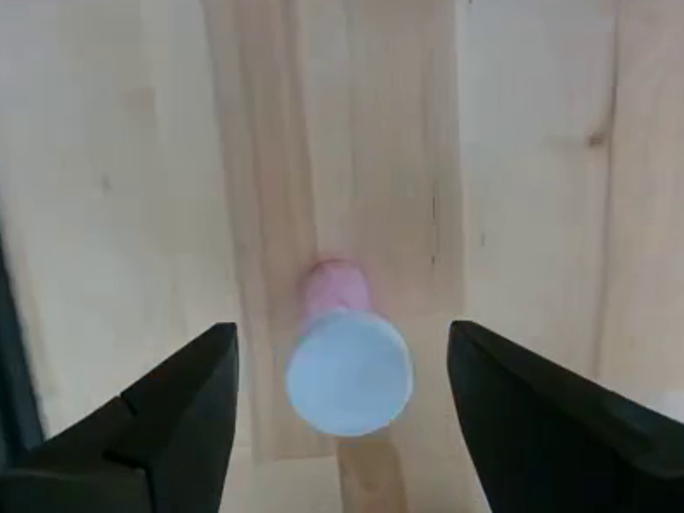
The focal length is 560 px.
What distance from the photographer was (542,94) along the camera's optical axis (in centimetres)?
16.8

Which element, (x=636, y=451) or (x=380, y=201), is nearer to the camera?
(x=636, y=451)

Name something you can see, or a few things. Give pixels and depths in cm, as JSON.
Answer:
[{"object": "small bottle", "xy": [345, 364], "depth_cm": 11.8}]

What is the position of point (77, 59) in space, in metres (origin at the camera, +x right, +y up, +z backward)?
(-0.077, 0.057, -0.158)

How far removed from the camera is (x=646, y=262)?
0.595 feet

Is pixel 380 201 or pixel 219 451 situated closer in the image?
pixel 219 451

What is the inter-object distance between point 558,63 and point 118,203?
13.6cm

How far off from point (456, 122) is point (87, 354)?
0.450ft

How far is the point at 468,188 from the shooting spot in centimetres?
17.3

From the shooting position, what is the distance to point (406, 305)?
18.1 centimetres

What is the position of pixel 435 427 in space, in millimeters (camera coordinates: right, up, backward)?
(31, -57, -190)

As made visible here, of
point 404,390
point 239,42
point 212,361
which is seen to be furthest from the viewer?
point 239,42

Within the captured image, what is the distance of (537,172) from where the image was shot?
17.3cm

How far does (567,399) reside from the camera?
2.97 inches

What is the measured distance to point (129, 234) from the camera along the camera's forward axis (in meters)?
0.171

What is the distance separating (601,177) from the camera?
0.573 ft

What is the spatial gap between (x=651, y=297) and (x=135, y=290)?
0.163 meters

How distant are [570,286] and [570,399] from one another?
11.4 centimetres
